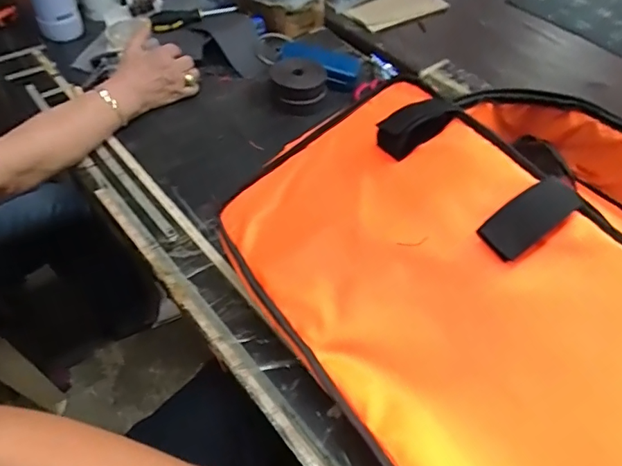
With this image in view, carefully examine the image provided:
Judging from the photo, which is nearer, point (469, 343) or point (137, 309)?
point (469, 343)

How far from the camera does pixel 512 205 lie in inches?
16.70

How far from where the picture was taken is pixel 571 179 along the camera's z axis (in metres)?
0.72

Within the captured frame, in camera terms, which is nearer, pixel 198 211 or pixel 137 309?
pixel 198 211

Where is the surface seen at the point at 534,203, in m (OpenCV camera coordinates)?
(0.192, -0.026, 0.419)

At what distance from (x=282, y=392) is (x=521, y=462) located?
0.25 meters

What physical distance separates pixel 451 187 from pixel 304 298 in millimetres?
176

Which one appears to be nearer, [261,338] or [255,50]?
[261,338]

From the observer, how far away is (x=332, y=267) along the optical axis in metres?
0.48

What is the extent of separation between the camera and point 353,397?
414mm

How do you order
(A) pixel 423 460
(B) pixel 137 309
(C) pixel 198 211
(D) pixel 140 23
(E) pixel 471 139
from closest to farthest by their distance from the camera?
(A) pixel 423 460 < (E) pixel 471 139 < (C) pixel 198 211 < (D) pixel 140 23 < (B) pixel 137 309

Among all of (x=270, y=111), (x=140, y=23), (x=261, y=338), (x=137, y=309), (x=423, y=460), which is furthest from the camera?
(x=137, y=309)

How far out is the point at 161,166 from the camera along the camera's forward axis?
0.77 metres

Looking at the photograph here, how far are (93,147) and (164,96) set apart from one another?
150mm

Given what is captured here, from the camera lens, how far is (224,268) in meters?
0.61

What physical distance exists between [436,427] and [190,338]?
1.11 metres

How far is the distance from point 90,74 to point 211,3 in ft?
0.96

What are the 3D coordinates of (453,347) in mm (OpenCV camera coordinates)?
(120, 97, 411)

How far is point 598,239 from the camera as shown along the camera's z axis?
399 millimetres

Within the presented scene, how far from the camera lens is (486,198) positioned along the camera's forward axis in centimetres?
44.3

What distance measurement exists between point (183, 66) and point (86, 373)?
907mm

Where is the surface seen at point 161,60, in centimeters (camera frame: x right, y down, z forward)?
(-24.3, -28.1, 79.3)

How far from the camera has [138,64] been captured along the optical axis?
799 millimetres
